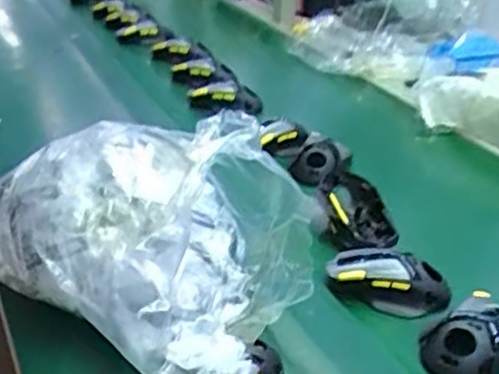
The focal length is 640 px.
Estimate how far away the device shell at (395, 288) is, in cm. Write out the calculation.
Opposite edges: (326, 265), (451, 297)
Actual span ≈ 12.8 cm
Apparent span = √((451 - 326)² + (297 - 265)²) = 129 px
Distance = focal length × actual span / apparent span = 640 × 12.8 / 129 = 63.5 cm
